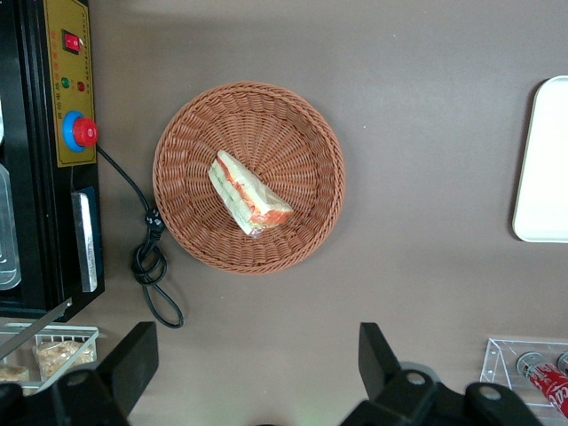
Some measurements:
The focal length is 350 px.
Of the cream tray at (546, 159) and the sandwich at (248, 194), which one is farther from the camera?
(a) the cream tray
(b) the sandwich
Answer: a
What distance is the round reddish-brown basket at (311, 132) from the camera at?
(a) 0.52 meters
(b) 0.32 meters
Answer: a
Point (417, 201) is how far from the camera?
(a) 0.58 meters
(b) 0.27 meters
Answer: a
how far is the sandwich at (248, 194) from the cream tray at (546, 159) in real life
(a) 0.49 meters
(b) 0.99 meters
Answer: a
